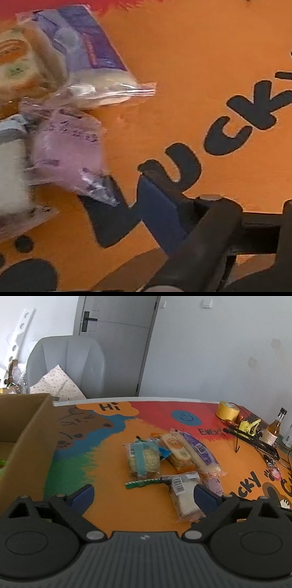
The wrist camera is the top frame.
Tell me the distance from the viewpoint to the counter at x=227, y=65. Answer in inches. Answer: 10.5 inches
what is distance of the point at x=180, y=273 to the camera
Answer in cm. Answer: 7.1 centimetres
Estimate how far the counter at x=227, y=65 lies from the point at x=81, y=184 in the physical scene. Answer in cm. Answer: 12.5 centimetres
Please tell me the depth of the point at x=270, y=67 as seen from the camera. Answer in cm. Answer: 25.6 centimetres
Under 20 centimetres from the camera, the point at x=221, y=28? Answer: no
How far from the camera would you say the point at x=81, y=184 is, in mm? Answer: 206 millimetres
